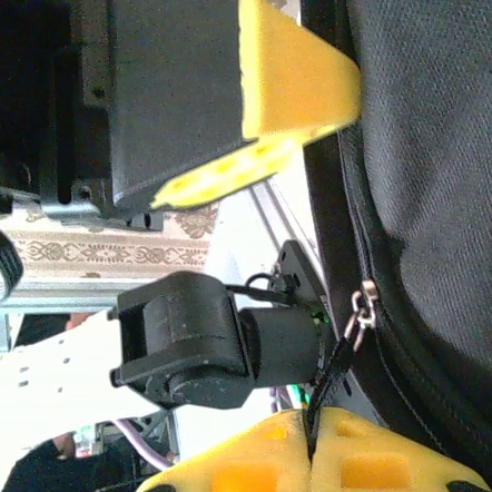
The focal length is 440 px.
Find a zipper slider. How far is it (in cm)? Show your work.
Location: (363, 317)
Edge pixels: (355, 351), (370, 280)
Apparent size = √((370 - 355)² + (351 - 280)²) = 73 px
Real size ≈ 2.2 cm
Depth = focal length × real size / apparent size = 440 × 2.2 / 73 = 13.3 cm
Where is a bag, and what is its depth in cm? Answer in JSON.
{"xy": [484, 334], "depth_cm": 11.2}
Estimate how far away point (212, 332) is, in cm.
27.6
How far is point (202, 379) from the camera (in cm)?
26.5
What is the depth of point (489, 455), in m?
0.103
